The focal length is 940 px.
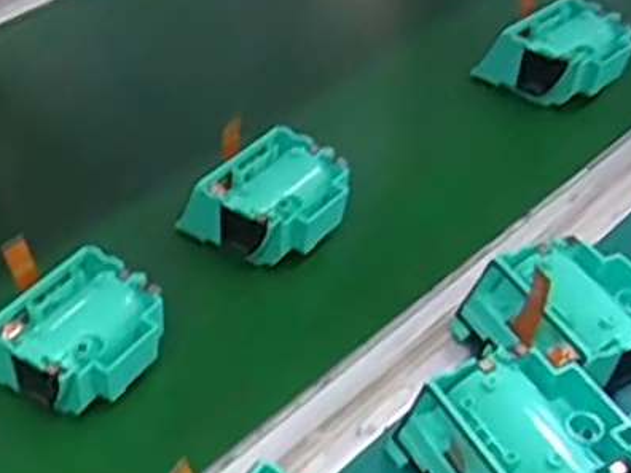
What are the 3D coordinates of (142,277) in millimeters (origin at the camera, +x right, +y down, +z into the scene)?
(-84, 20, 450)

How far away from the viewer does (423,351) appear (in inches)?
19.06

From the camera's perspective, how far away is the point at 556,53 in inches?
25.00

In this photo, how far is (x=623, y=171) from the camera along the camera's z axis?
60.1cm

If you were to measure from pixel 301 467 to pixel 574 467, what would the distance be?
0.377ft

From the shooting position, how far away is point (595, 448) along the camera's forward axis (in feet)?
1.298

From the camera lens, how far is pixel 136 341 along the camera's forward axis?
16.88 inches

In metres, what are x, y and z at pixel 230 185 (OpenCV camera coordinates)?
(-0.048, -0.028, 0.528)

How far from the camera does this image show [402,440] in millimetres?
423

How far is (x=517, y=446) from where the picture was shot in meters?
0.390

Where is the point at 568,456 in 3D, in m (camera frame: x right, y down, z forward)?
(0.101, 0.090, 0.392)

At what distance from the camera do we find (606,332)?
0.444 metres

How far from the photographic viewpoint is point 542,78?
0.644 meters
